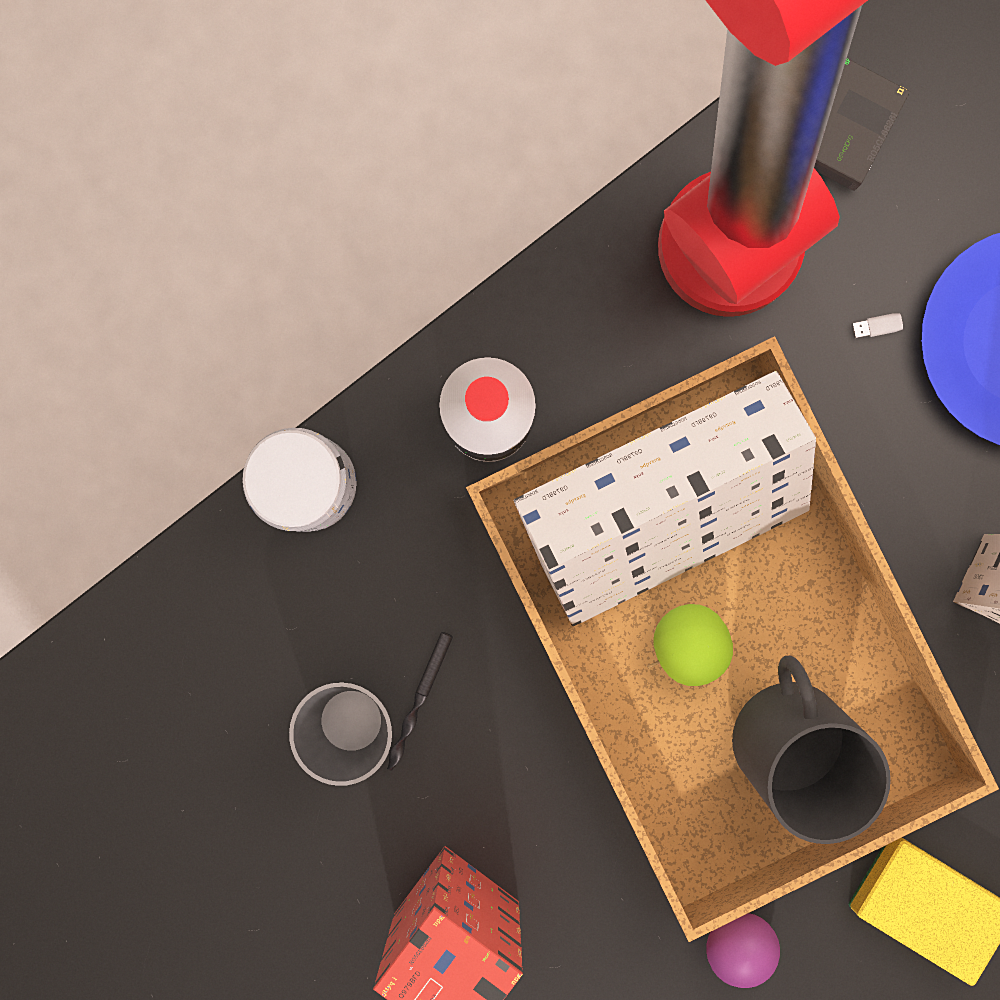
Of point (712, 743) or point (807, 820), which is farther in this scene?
point (712, 743)

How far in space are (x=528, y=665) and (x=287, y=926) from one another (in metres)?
0.283

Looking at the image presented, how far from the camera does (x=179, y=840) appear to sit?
1.283 m

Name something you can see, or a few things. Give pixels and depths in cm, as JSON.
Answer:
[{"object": "USB stick", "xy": [878, 325], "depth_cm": 128.5}, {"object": "cup", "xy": [340, 734], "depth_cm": 128.1}]

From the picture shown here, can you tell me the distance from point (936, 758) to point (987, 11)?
602 mm

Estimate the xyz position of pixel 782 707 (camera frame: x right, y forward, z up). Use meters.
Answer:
(0.211, 1.200, -0.155)

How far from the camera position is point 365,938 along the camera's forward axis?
1.282 metres

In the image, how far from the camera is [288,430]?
3.871ft

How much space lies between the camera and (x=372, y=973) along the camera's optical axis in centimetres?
128.1

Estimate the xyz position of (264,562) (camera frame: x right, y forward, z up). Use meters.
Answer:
(-0.188, 1.288, -0.050)

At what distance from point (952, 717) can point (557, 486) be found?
0.355 metres

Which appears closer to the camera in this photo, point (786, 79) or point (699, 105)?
point (786, 79)

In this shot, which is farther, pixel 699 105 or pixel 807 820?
pixel 699 105

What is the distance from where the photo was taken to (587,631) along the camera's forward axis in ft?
4.213

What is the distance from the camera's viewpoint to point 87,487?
7.319 ft

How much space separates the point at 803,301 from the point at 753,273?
15.5cm

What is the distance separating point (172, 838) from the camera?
4.211ft

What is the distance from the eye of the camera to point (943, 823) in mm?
1284
